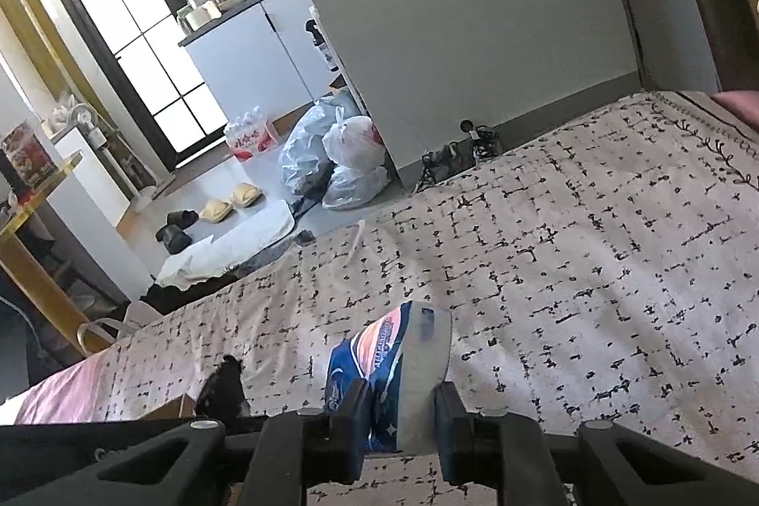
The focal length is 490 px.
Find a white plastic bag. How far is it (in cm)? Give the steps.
Location: (351, 143)
Edge pixels: (342, 122), (365, 171)
Size in the image = sqrt((365 - 342)^2 + (171 - 122)^2) = 54 px
Physical size ≈ 18.0 cm
Depth = focal length * physical size / size in the image = 490 * 18.0 / 54 = 163.3 cm
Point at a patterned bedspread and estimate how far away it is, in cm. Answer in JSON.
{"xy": [646, 268], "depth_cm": 36.7}
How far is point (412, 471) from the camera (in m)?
0.33
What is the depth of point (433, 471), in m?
0.32
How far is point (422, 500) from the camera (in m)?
0.31
